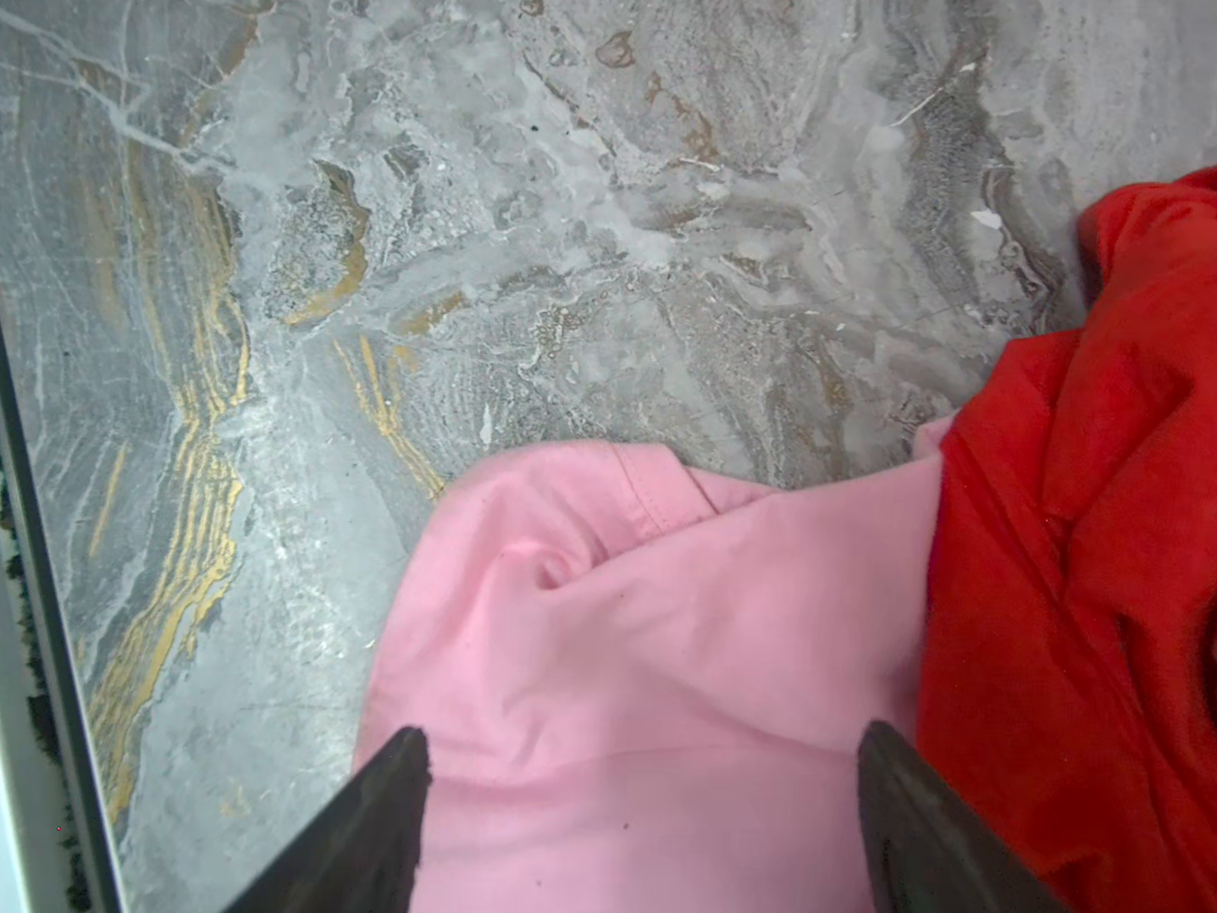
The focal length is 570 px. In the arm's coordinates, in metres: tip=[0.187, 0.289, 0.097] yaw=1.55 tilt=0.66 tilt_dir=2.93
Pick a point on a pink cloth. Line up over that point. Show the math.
Pink cloth: pixel (661, 638)
Going straight down, the gripper lands at: (599, 666)
Gap right in the picture ≈ 0.017 m
Gap up in the picture ≈ 0.007 m
Picture right, in the arm's axes = (cos(yaw), sin(yaw)) = (cos(1.55), sin(1.55)) = (0.021, 1.000)
Picture up, in the arm's axes = (-sin(yaw), cos(yaw)) = (-1.000, 0.021)
Move = gap right × picture right + gap up × picture up = 0.017 × (0.021, 1.000) + 0.007 × (-1.000, 0.021) = (-0.007, 0.017) m
New position = tip + move = (0.187, 0.289) + (-0.007, 0.017) = (0.180, 0.306) m
Distance to move = √((-0.007)² + 0.017²) = 0.018 m
Lined up to begin with (within 0.02 m)? 0.018 < 0.02, so yes
